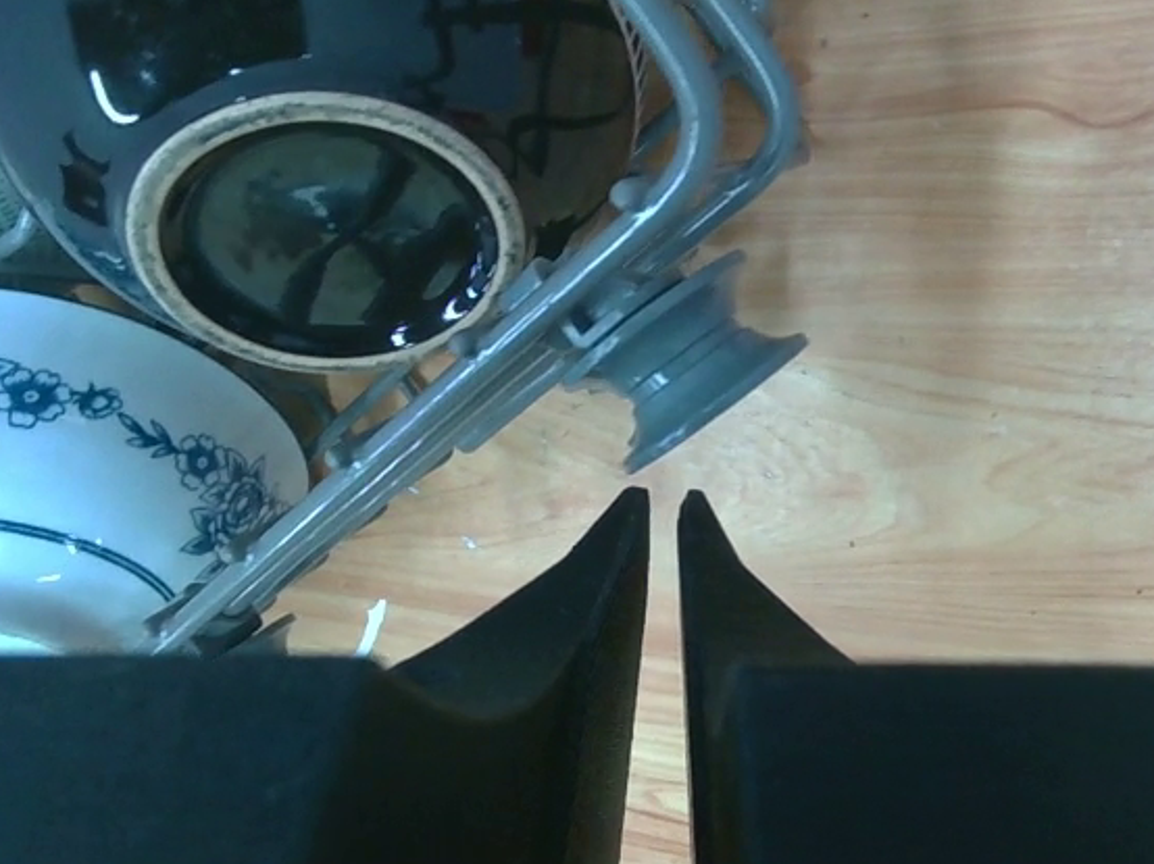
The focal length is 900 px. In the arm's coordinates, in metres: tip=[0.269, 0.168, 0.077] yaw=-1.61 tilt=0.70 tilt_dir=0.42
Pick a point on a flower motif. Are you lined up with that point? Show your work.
Flower motif: pixel (34, 396)
Where the gripper would land if lowered vertically: (765, 416)
Error right in the picture ≈ -0.126 m
Error up in the picture ≈ 0.012 m
Picture right, in the arm's axes = (cos(yaw), sin(yaw)) = (cos(-1.61), sin(-1.61)) = (-0.039, -0.999)
Picture up, in the arm's axes = (-sin(yaw), cos(yaw)) = (0.999, -0.039)
Move = error right × picture right + error up × picture up = -0.126 × (-0.039, -0.999) + 0.012 × (0.999, -0.039) = (0.017, 0.125) m
New position = tip + move = (0.269, 0.168) + (0.017, 0.125) = (0.286, 0.293) m
Distance to move = √(0.017² + 0.125²) = 0.126 m
Lined up (within 0.02 m)? 0.126 ≥ 0.02, so no
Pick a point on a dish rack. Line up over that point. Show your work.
Dish rack: pixel (611, 321)
Where the gripper would land if lowered vertically: (765, 416)
Error right in the picture ≈ 0.007 m (as if seen from straight overhead; perspective puts the point's pixel left of the landing spot)
Error up in the picture ≈ 0.037 m
Picture right, in the arm's axes = (cos(yaw), sin(yaw)) = (cos(-1.61), sin(-1.61)) = (-0.039, -0.999)
Picture up, in the arm's axes = (-sin(yaw), cos(yaw)) = (0.999, -0.039)
Move = error right × picture right + error up × picture up = 0.007 × (-0.039, -0.999) + 0.037 × (0.999, -0.039) = (0.037, -0.008) m
New position = tip + move = (0.269, 0.168) + (0.037, -0.008) = (0.306, 0.160) m
Distance to move = √(0.037² + (-0.008)²) = 0.038 m
Lined up before the move (within 0.02 m)? 0.038 ≥ 0.02, so no
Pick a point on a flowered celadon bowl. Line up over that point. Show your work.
Flowered celadon bowl: pixel (59, 456)
Where the gripper would land if lowered vertically: (765, 416)
Error right in the picture ≈ -0.119 m
Error up in the picture ≈ 0.001 m
Picture right, in the arm's axes = (cos(yaw), sin(yaw)) = (cos(-1.61), sin(-1.61)) = (-0.039, -0.999)
Picture up, in the arm's axes = (-sin(yaw), cos(yaw)) = (0.999, -0.039)
Move = error right × picture right + error up × picture up = -0.119 × (-0.039, -0.999) + 0.001 × (0.999, -0.039) = (0.006, 0.119) m
New position = tip + move = (0.269, 0.168) + (0.006, 0.119) = (0.275, 0.287) m
Distance to move = √(0.006² + 0.119²) = 0.119 m
Lined up before the move (within 0.02 m)? 0.119 ≥ 0.02, so no
